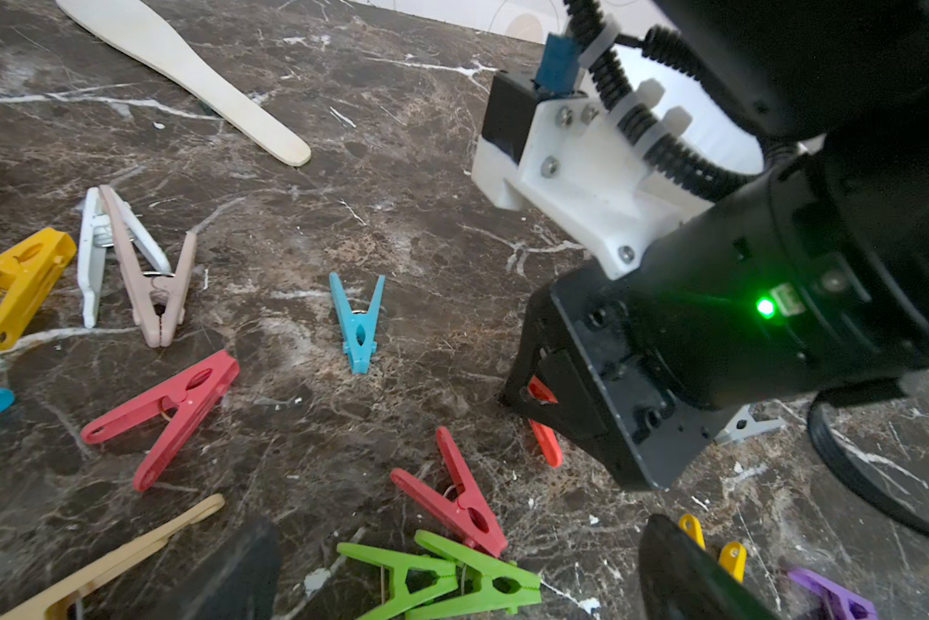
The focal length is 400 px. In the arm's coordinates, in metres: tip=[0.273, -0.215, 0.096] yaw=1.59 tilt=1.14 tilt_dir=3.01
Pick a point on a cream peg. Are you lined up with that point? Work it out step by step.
Cream peg: at (34, 615)
Spot straight below the gripper: (394, 575)
Error right in the image ≈ -0.109 m
Error up in the image ≈ -0.013 m
Image right, in the arm's axes = (cos(yaw), sin(yaw)) = (cos(1.59), sin(1.59)) = (-0.019, 1.000)
Image up, in the arm's axes = (-sin(yaw), cos(yaw)) = (-1.000, -0.019)
Move = error right × image right + error up × image up = -0.109 × (-0.019, 1.000) + (-0.013) × (-1.000, -0.019) = (0.015, -0.109) m
Goal = tip + move = (0.273, -0.215) + (0.015, -0.109) = (0.288, -0.324) m
Distance to move = √(0.015² + (-0.109)²) = 0.110 m
Lined up (within 0.02 m)? 0.110 ≥ 0.02, so no
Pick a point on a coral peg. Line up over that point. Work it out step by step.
Coral peg: at (195, 399)
Spot straight below the gripper: (394, 575)
Error right in the image ≈ -0.089 m
Error up in the image ≈ 0.056 m
Image right, in the arm's axes = (cos(yaw), sin(yaw)) = (cos(1.59), sin(1.59)) = (-0.019, 1.000)
Image up, in the arm's axes = (-sin(yaw), cos(yaw)) = (-1.000, -0.019)
Move = error right × image right + error up × image up = -0.089 × (-0.019, 1.000) + 0.056 × (-1.000, -0.019) = (-0.054, -0.090) m
Goal = tip + move = (0.273, -0.215) + (-0.054, -0.090) = (0.219, -0.305) m
Distance to move = √((-0.054)² + (-0.090)²) = 0.105 m
Already lined up (within 0.02 m)? 0.105 ≥ 0.02, so no
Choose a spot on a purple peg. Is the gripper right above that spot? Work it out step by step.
Purple peg: at (834, 603)
Spot straight below the gripper: (394, 575)
Error right in the image ≈ 0.230 m
Error up in the image ≈ -0.005 m
Image right, in the arm's axes = (cos(yaw), sin(yaw)) = (cos(1.59), sin(1.59)) = (-0.019, 1.000)
Image up, in the arm's axes = (-sin(yaw), cos(yaw)) = (-1.000, -0.019)
Move = error right × image right + error up × image up = 0.230 × (-0.019, 1.000) + (-0.005) × (-1.000, -0.019) = (0.001, 0.230) m
Goal = tip + move = (0.273, -0.215) + (0.001, 0.230) = (0.274, 0.015) m
Distance to move = √(0.001² + 0.230²) = 0.230 m
Lined up (within 0.02 m)? 0.230 ≥ 0.02, so no
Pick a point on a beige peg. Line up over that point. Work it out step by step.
Beige peg: at (155, 278)
Spot straight below the gripper: (394, 575)
Error right in the image ≈ -0.121 m
Error up in the image ≈ 0.105 m
Image right, in the arm's axes = (cos(yaw), sin(yaw)) = (cos(1.59), sin(1.59)) = (-0.019, 1.000)
Image up, in the arm's axes = (-sin(yaw), cos(yaw)) = (-1.000, -0.019)
Move = error right × image right + error up × image up = -0.121 × (-0.019, 1.000) + 0.105 × (-1.000, -0.019) = (-0.103, -0.123) m
Goal = tip + move = (0.273, -0.215) + (-0.103, -0.123) = (0.170, -0.338) m
Distance to move = √((-0.103)² + (-0.123)²) = 0.160 m
Already lined up (within 0.02 m)? 0.160 ≥ 0.02, so no
